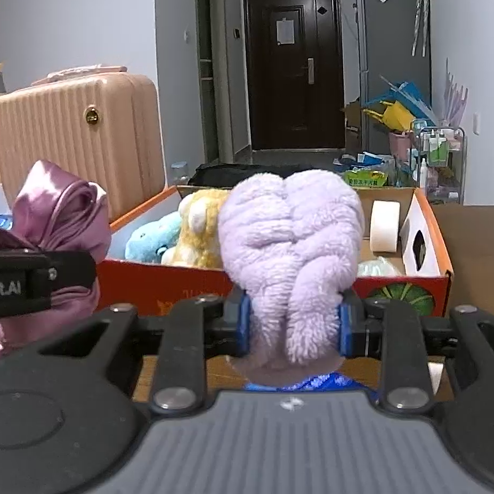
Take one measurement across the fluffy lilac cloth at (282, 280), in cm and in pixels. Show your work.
Actual size ≈ 3.9 cm
Opposite edges: (231, 280), (355, 280)
Size in the image = 355 - 231 = 124 px
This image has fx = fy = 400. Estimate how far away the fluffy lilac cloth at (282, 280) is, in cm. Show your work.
Distance = focal length · actual size / size in the image = 400 · 3.9 / 124 = 12.6 cm
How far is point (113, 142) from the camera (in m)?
0.54
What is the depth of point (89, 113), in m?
0.53
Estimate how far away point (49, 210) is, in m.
0.17
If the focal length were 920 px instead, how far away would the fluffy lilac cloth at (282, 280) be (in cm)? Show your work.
Distance = focal length · actual size / size in the image = 920 · 3.9 / 124 = 28.9 cm
